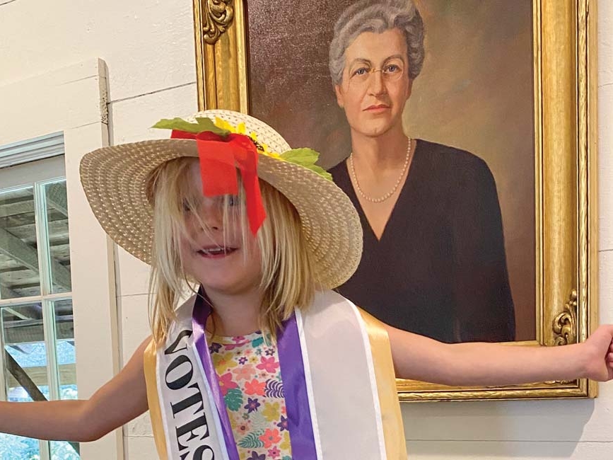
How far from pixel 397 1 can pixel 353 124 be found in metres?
0.22

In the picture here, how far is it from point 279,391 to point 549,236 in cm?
49

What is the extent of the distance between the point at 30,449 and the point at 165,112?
0.98 metres

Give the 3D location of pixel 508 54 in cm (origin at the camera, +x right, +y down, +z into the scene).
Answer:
(33, -28, 113)

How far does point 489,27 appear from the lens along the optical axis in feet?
3.74

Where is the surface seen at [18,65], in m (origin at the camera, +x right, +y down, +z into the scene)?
(-0.67, -0.38, 1.62)

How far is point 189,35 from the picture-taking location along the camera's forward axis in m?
1.43

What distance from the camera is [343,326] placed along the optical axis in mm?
945

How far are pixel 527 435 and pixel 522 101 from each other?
54 cm

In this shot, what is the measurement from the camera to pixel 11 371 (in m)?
1.82

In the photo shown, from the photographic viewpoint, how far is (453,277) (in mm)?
1153

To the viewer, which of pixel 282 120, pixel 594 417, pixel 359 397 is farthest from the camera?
pixel 282 120

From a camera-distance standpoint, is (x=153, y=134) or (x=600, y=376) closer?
(x=600, y=376)

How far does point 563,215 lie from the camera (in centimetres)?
108

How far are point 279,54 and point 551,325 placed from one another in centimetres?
69

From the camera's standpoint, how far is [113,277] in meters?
1.49

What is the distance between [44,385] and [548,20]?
143cm

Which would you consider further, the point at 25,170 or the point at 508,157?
the point at 25,170

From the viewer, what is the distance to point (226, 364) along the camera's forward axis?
986 millimetres

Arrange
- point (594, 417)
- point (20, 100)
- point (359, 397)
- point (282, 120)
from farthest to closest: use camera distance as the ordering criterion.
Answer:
point (20, 100)
point (282, 120)
point (594, 417)
point (359, 397)

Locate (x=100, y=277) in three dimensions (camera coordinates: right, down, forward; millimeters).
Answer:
(-439, 102, 1484)

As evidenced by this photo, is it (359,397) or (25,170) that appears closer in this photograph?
(359,397)

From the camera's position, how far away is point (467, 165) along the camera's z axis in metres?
1.15
